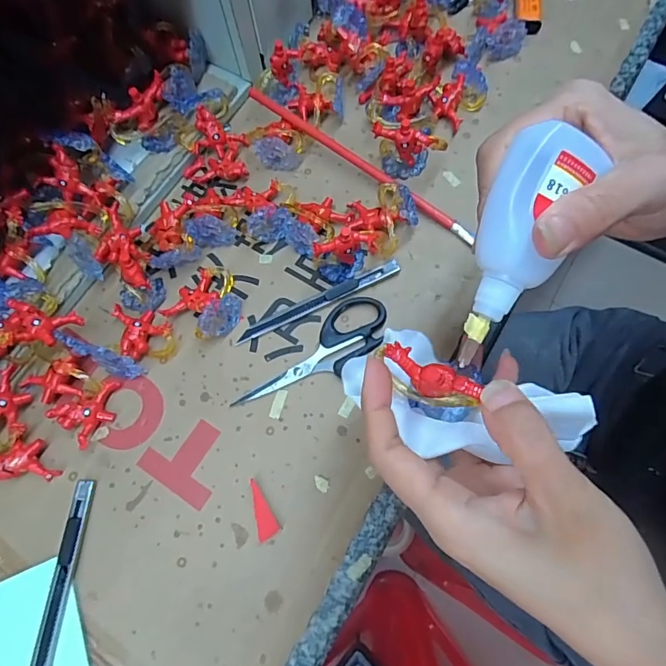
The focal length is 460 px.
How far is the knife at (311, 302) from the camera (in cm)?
34.9
